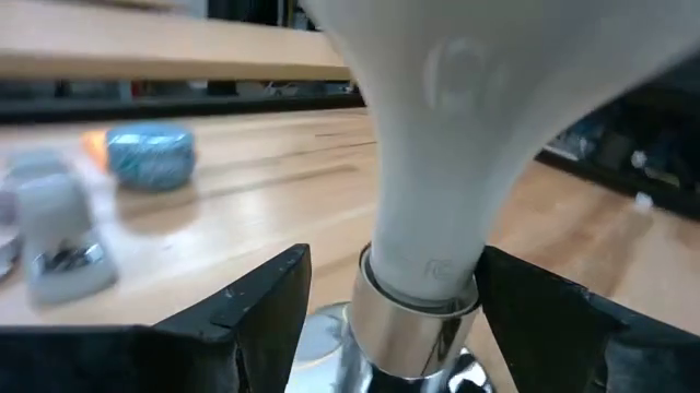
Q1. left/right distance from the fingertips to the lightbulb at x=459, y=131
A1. About 0.010 metres to the right, I think.

